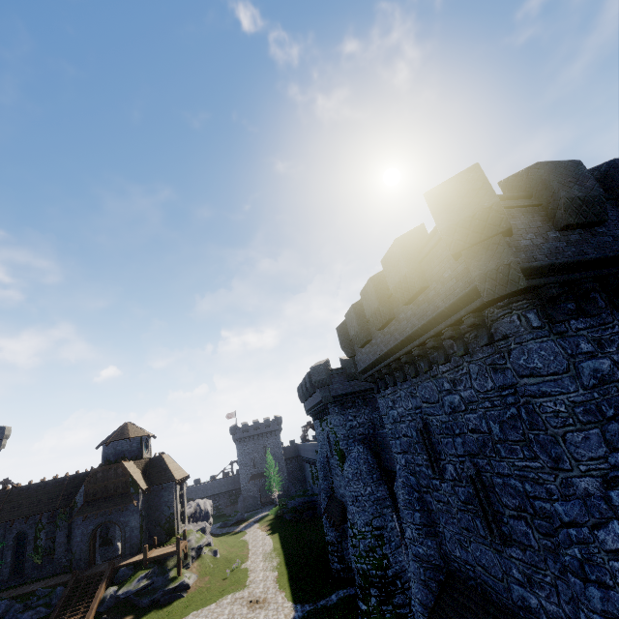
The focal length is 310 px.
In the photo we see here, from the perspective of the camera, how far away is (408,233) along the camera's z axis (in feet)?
32.5

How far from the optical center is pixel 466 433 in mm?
9258

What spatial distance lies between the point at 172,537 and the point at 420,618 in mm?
33182

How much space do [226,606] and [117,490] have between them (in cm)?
1691

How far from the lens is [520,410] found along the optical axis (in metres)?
7.27

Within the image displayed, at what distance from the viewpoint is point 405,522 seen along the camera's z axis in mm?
12992

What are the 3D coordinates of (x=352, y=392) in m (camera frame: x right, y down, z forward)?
(3.52, 6.77, 25.33)

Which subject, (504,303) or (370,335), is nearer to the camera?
(504,303)

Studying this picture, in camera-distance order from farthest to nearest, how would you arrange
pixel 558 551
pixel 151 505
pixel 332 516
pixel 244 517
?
pixel 244 517, pixel 151 505, pixel 332 516, pixel 558 551

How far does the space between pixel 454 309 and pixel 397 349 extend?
151 inches

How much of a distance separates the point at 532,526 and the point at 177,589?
34.4m

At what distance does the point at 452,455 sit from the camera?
33.2ft

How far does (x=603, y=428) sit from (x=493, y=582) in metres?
6.22

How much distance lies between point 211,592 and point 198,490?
42644mm

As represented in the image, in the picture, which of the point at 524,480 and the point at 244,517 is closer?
the point at 524,480

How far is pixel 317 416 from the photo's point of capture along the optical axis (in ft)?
99.6

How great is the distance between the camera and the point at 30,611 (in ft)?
83.7

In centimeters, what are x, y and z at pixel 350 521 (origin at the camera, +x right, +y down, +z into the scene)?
(296, 1527, 2227)

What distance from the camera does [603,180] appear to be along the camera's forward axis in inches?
342

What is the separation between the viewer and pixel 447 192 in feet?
25.0

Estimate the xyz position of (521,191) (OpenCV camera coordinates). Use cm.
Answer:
(573, -320, 835)

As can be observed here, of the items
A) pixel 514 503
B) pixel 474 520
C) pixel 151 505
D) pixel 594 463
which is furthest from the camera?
pixel 151 505

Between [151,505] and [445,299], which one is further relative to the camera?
[151,505]
